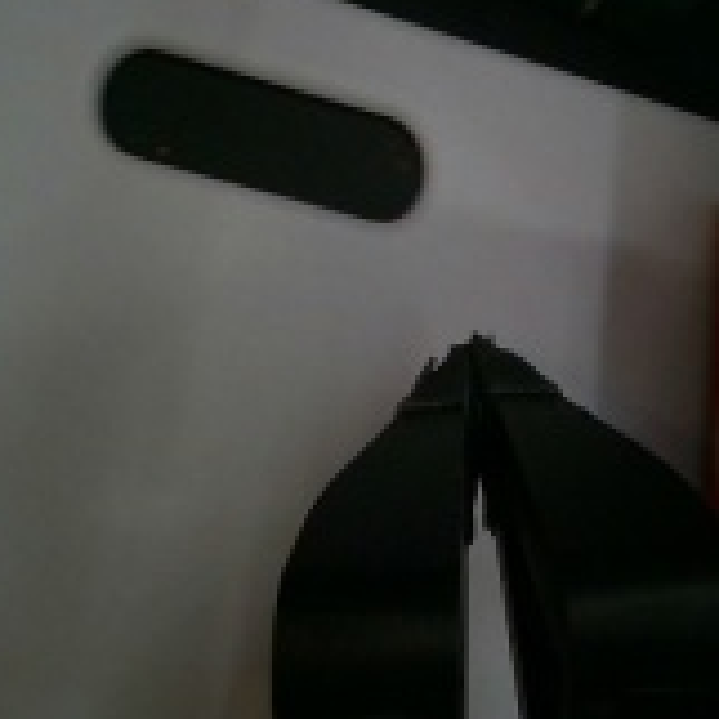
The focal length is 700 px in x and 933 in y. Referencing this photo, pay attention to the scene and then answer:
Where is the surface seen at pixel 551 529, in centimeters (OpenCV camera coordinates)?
(2.2, 1.5, 8.1)

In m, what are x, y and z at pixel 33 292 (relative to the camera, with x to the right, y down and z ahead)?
(-0.073, -0.012, 0.167)

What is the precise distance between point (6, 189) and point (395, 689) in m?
0.140

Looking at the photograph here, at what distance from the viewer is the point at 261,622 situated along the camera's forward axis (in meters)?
0.161

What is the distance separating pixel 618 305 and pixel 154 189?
0.119 metres

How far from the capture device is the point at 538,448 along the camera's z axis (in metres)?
0.097

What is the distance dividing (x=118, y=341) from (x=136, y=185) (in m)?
0.029

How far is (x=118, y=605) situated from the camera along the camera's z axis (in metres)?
0.159

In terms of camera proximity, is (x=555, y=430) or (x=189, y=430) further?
(x=189, y=430)

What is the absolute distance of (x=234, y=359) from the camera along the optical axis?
0.552ft

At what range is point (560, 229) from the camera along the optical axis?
0.592ft

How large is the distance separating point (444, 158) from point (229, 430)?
0.074 meters

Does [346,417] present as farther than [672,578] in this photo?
Yes

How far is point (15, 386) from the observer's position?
0.537ft

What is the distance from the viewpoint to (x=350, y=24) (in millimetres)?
182

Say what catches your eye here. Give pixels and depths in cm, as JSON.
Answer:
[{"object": "white sheet", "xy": [136, 395], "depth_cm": 16.5}]

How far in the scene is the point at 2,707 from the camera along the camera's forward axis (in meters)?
0.154

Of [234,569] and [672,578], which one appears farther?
[234,569]
